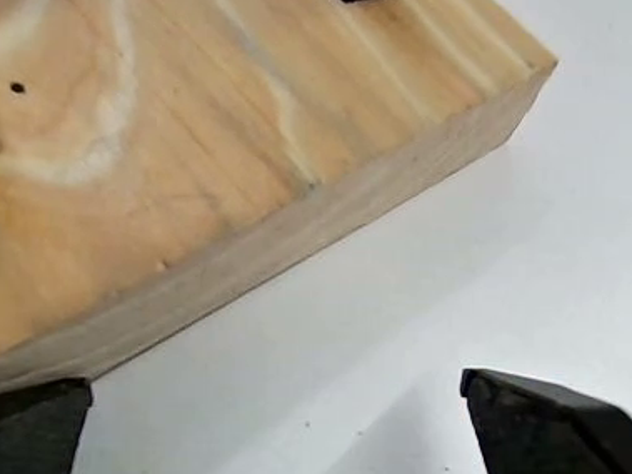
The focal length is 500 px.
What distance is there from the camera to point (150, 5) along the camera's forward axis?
0.12m

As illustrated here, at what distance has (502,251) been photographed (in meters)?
0.14

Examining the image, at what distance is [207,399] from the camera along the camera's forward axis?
109mm

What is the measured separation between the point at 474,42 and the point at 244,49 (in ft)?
0.19

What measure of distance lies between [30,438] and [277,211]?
57 millimetres

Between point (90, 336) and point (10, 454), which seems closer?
point (10, 454)

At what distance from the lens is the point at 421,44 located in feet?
0.44

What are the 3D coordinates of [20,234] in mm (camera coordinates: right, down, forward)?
(-50, 0, 86)

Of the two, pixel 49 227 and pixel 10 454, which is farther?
pixel 49 227

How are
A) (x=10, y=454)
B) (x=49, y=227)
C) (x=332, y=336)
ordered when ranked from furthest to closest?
(x=332, y=336), (x=49, y=227), (x=10, y=454)

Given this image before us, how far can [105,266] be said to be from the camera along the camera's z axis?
3.37 inches

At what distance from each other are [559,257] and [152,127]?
109 mm

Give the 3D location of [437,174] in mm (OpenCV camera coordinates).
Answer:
(33, -16, 146)

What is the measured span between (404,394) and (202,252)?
0.06m

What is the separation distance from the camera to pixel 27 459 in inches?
2.71

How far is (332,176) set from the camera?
0.350 feet

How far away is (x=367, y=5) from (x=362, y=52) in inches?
0.65

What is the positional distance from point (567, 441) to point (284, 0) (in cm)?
11.3

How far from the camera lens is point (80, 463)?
9.9 centimetres

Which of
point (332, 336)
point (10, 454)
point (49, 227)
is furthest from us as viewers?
point (332, 336)

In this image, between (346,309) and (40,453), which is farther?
(346,309)

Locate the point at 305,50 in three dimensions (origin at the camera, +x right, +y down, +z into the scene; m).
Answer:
(-0.003, -0.041, 0.125)

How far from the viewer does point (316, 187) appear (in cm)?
10.4
